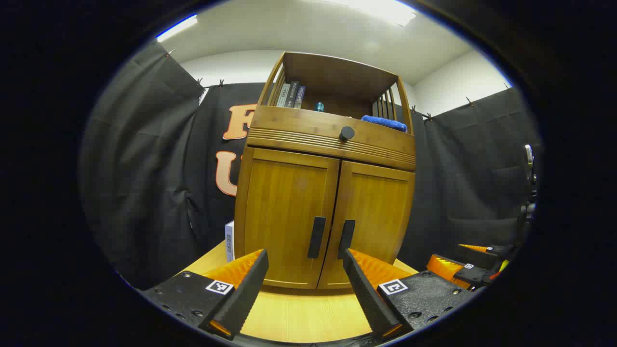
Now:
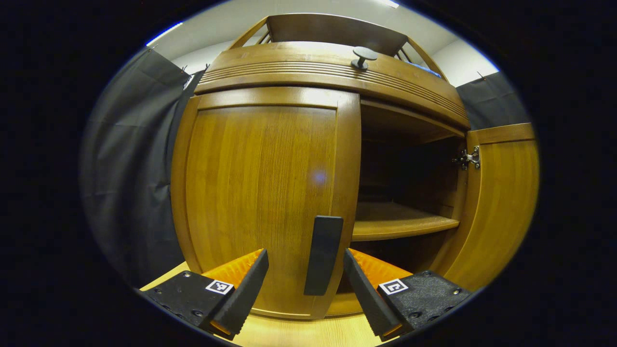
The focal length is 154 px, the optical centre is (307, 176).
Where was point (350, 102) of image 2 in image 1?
[334, 165]
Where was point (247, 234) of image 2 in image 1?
[280, 225]
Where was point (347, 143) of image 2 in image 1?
[330, 185]
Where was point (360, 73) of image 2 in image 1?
[343, 143]
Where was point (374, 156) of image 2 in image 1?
hidden
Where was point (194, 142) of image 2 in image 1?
[251, 178]
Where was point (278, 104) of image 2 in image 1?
[300, 164]
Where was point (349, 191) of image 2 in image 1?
[329, 206]
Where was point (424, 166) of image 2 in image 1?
hidden
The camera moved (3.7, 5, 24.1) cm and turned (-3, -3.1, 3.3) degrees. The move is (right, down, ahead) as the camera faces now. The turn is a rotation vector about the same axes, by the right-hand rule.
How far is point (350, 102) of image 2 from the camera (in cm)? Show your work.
Same point in image 1: (334, 165)
Lens distortion: too large to triangulate
Estimated depth ≈ 18.3 cm
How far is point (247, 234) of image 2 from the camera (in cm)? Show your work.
Same point in image 1: (280, 225)
Lens distortion: too large to triangulate
Estimated depth ≈ 18.9 cm
